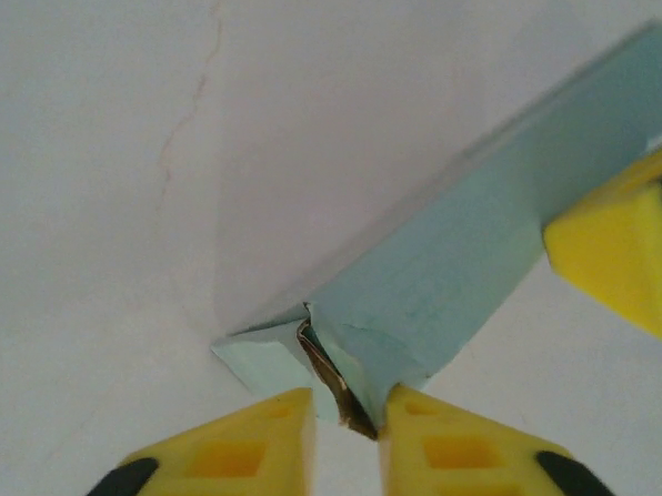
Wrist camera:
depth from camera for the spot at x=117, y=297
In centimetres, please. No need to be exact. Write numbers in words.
twenty centimetres
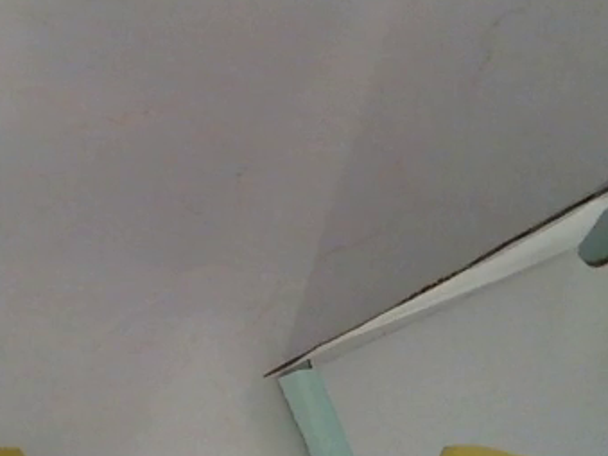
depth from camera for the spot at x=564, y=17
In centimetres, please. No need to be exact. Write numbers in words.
thirty-seven centimetres
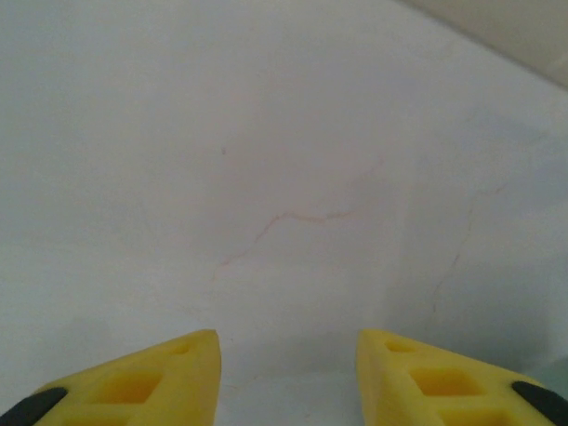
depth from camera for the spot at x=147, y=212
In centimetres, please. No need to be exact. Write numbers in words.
twenty-two centimetres
